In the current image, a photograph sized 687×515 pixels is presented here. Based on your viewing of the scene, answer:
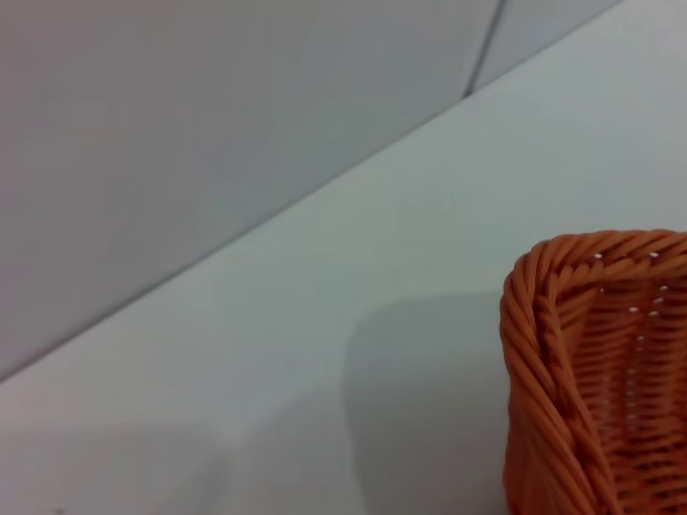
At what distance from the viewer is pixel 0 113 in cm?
20.1

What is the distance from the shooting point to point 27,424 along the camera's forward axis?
0.274 metres

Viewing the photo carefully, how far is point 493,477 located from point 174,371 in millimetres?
121

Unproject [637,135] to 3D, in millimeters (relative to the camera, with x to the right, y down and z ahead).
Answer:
(148, -61, 396)

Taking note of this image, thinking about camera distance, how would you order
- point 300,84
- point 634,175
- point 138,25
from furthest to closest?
point 634,175, point 300,84, point 138,25

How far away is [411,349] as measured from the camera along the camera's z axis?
30.9cm

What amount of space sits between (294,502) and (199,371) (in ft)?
0.196

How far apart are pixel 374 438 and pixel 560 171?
167mm

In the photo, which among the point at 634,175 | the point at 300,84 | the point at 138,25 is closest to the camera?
the point at 138,25

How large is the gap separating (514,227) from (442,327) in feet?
0.215

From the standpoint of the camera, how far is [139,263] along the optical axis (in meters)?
0.294

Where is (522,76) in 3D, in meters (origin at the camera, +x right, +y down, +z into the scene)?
(0.093, -0.094, 0.408)

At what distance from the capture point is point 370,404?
0.294m

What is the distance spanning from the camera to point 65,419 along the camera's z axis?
0.276 metres

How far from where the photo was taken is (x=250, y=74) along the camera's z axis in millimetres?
260

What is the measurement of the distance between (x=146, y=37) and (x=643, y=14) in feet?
1.093

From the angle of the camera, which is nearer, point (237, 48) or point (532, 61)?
point (237, 48)

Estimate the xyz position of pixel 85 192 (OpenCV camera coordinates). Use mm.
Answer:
(-81, -20, 247)

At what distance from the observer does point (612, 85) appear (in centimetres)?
41.5

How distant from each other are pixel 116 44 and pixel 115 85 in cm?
1.4

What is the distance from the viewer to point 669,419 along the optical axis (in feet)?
0.976

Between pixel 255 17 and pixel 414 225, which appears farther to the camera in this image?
pixel 414 225

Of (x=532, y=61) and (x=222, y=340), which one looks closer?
(x=222, y=340)
